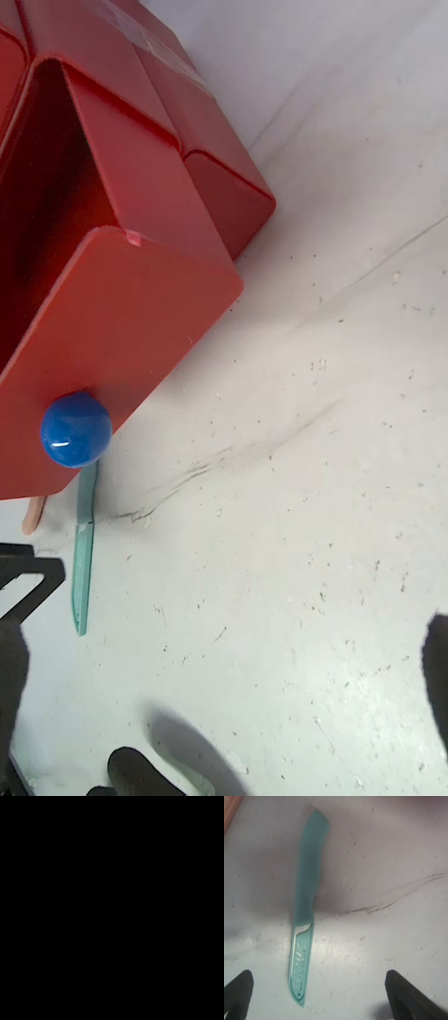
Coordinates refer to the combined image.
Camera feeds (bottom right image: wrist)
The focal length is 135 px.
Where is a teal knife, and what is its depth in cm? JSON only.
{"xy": [308, 876], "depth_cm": 11.6}
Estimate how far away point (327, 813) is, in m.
0.111
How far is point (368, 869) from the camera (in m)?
0.128
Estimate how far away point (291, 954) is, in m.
0.129
